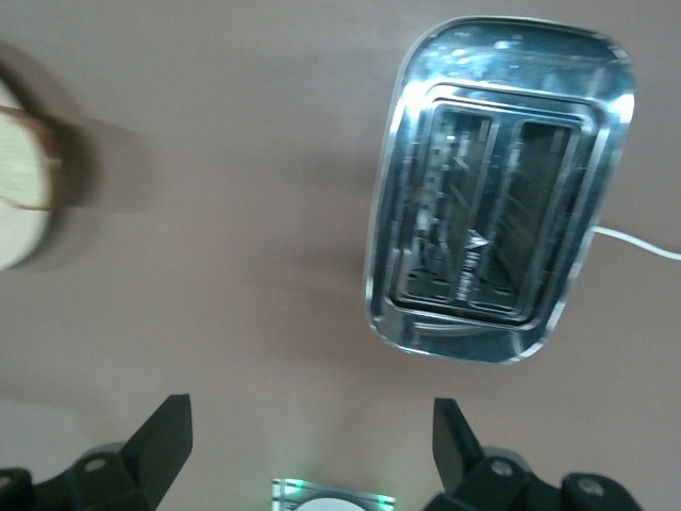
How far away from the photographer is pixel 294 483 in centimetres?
66.1

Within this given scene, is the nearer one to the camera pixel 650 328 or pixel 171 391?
pixel 650 328

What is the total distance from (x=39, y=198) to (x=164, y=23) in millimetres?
253

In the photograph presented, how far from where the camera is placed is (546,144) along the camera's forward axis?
0.30m

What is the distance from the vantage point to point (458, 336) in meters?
0.33

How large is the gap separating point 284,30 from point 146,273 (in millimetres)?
356

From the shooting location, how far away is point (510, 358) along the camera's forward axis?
33.2 cm

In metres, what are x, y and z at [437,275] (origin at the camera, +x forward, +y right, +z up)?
(0.338, 0.078, -0.015)

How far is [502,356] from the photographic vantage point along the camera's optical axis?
33.2cm

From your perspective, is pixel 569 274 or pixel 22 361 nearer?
pixel 569 274

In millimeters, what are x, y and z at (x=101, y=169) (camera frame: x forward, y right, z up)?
(515, -305, 110)

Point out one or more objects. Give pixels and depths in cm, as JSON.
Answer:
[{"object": "toaster", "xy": [500, 192], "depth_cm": 28.7}]

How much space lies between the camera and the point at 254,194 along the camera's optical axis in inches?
19.71

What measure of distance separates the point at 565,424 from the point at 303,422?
0.37 meters

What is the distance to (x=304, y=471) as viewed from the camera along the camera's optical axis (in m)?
0.65

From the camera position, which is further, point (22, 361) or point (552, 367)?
point (22, 361)

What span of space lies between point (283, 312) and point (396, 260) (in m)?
0.28

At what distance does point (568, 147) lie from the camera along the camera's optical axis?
0.894 ft
